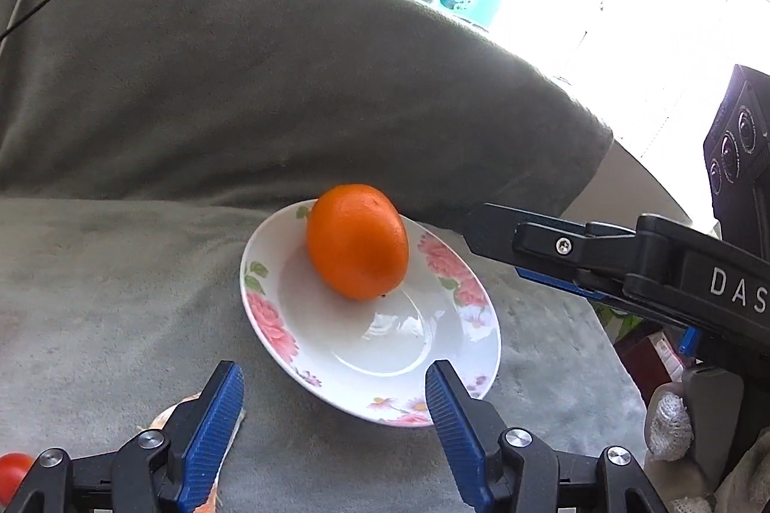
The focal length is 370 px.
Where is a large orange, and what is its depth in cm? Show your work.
Position in the image: (357, 239)
Edges: (334, 188), (380, 295)
Span in pixels = √((380 − 334)² + (295 − 188)²) = 116 px
Physical span ≈ 7.2 cm
Depth = focal length × physical span ÷ span in pixels = 370 × 7.2 ÷ 116 = 23.0 cm
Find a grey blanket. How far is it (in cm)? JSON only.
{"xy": [225, 80], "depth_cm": 22.9}
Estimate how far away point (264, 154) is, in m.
0.284
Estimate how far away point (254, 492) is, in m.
0.149
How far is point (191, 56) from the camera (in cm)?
20.7
